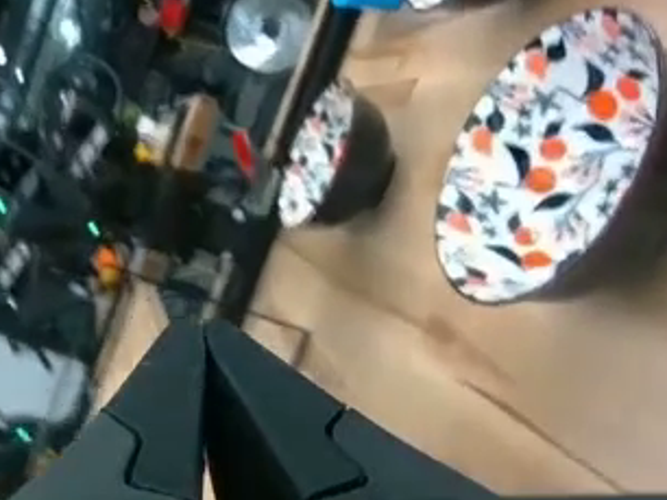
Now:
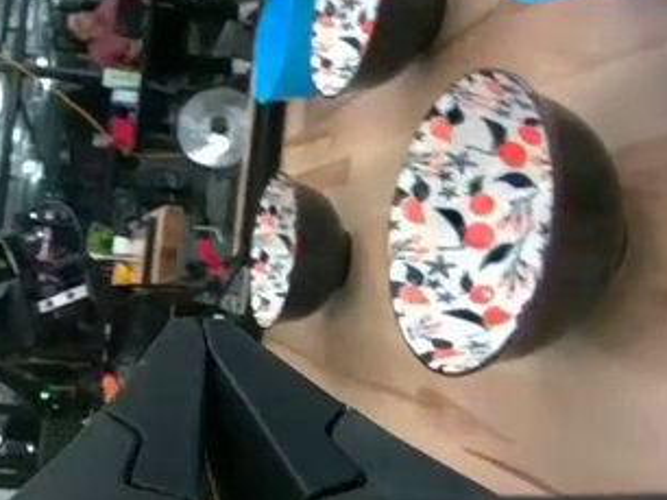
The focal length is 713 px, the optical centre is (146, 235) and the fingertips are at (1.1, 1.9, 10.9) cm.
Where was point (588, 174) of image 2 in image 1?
out of view
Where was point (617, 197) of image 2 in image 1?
out of view
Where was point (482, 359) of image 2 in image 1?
[513, 295]
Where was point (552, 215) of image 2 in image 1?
[629, 173]
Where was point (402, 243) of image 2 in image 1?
[460, 170]
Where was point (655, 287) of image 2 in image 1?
out of view
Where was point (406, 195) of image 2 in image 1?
[479, 123]
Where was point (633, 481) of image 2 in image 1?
[629, 441]
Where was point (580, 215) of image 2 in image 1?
[664, 177]
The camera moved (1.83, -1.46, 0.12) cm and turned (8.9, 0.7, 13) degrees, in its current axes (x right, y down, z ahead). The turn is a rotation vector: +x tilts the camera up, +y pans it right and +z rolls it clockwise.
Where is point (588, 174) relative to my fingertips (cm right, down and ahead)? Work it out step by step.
Same point in image 1: out of view, so can't triangulate
Depth ≈ 23.5 cm
Right of the camera = (x - centre x) * depth / focal length = (588 - 146) * 23.5 / 713 = 14.6 cm
Down from the camera = (y - centre y) * depth / focal length = (174 - 235) * 23.5 / 713 = -2.0 cm
Offset = (right, down, depth) - fingertips = (14.6, -2.0, 23.5) - (1.1, 1.9, 10.9) = (13.5, -3.9, 12.6) cm
Between the fingers? no
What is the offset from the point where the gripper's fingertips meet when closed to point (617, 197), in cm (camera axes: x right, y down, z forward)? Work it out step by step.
Same point in image 1: out of view, so can't triangulate
Depth ≈ 24.7 cm
Right of the camera ≈ 16.5 cm
Down from the camera ≈ -1.3 cm
Offset = (right, down, depth) - fingertips = (16.5, -1.3, 24.7) - (1.1, 1.9, 10.9) = (15.4, -3.2, 13.8) cm
Between the fingers? no
